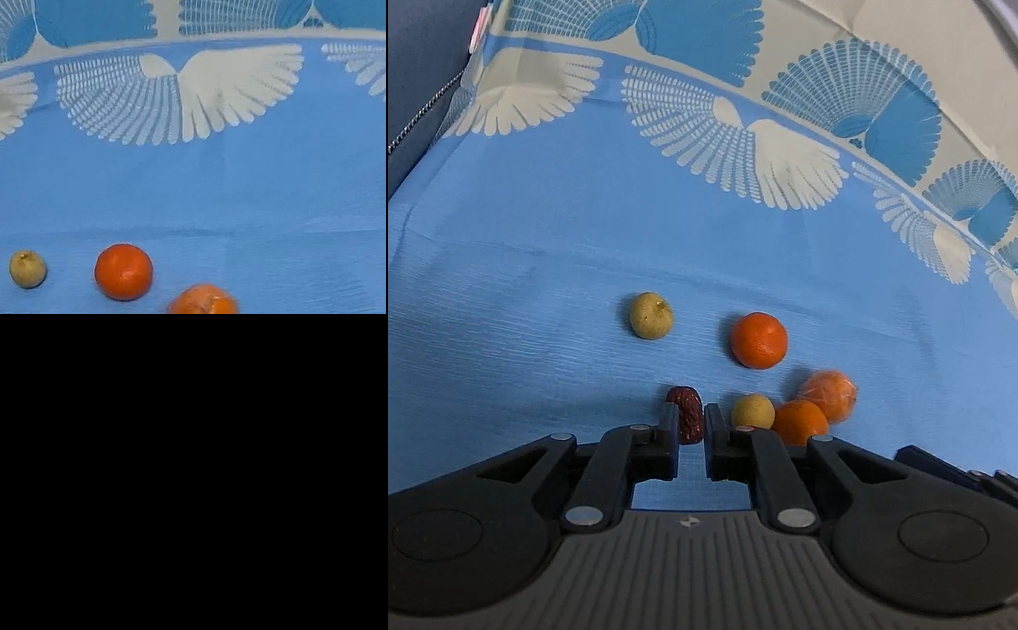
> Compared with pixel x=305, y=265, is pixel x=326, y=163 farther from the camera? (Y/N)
Y
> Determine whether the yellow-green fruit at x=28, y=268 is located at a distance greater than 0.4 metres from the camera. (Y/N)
N
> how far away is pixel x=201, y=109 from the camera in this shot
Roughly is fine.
0.41 metres
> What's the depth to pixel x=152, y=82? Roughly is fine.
0.46 metres
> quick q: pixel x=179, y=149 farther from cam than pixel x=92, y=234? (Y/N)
Y
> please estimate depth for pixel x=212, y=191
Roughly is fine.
0.33 metres
